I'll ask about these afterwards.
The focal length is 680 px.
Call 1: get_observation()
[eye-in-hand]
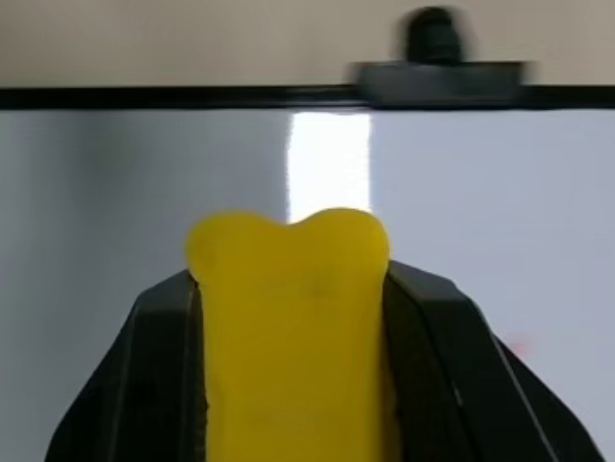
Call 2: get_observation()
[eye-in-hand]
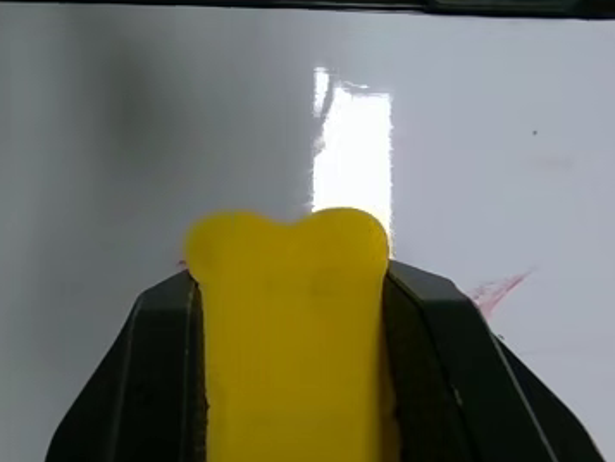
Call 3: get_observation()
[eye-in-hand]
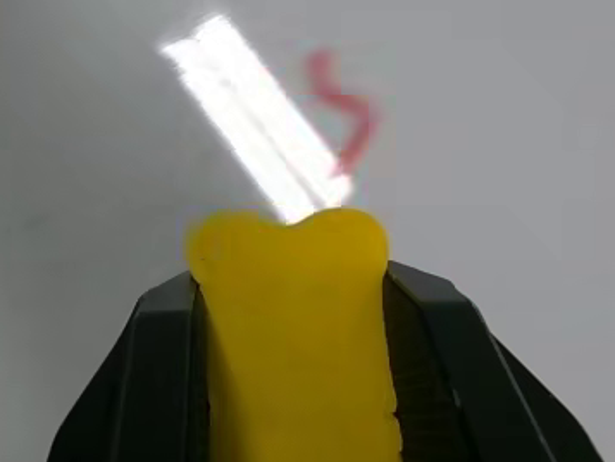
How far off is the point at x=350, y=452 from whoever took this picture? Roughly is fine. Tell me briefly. It's about 8cm away.
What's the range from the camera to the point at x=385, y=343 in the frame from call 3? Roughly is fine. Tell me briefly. It's roughly 9cm from the lens.
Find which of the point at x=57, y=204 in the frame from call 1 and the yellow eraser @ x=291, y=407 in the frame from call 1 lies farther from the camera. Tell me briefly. That would be the point at x=57, y=204 in the frame from call 1.
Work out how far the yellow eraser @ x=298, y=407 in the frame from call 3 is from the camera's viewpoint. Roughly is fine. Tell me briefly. 8cm from the camera.
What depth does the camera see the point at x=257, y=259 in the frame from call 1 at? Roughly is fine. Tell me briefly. 9cm.
